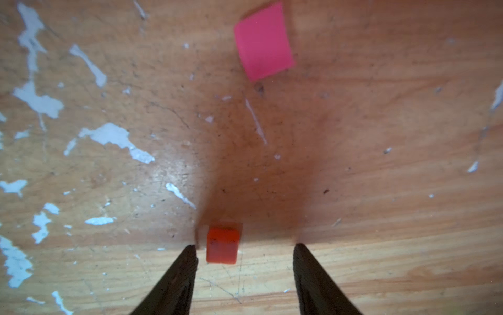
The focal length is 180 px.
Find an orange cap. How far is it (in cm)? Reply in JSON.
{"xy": [223, 247], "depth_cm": 9.6}
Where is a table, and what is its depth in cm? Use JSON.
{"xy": [381, 191], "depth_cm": 9.3}
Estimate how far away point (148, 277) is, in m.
0.112
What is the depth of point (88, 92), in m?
0.072
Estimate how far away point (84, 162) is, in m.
0.083
